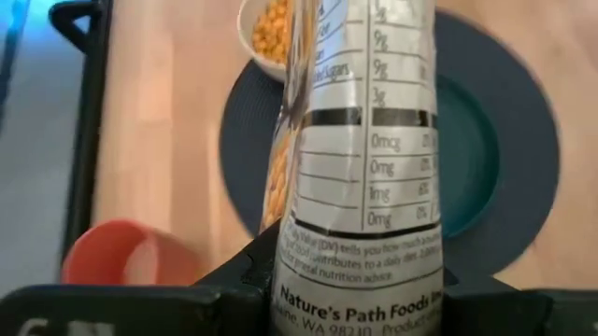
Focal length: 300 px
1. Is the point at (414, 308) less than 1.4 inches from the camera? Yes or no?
no
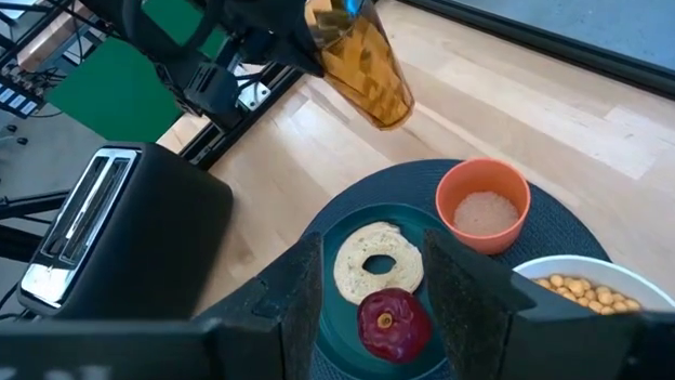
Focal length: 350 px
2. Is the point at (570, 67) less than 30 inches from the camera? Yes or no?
yes
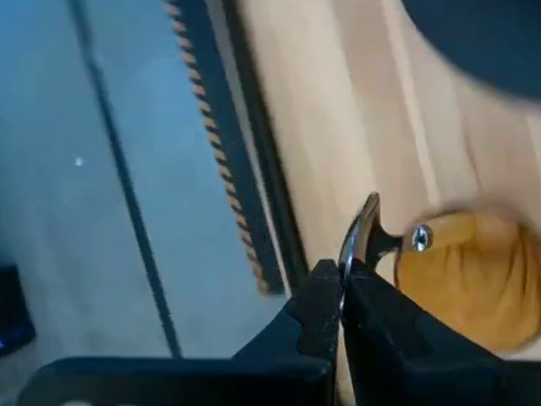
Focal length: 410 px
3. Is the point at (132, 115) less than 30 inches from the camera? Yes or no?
no
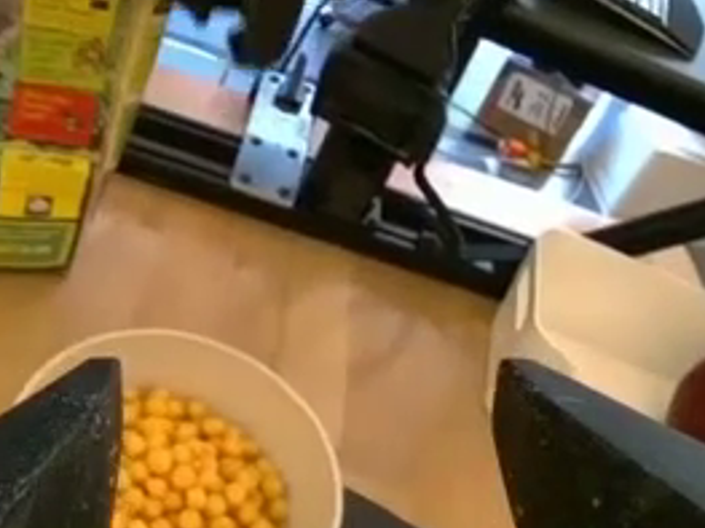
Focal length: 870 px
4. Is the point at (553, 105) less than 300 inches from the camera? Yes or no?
yes
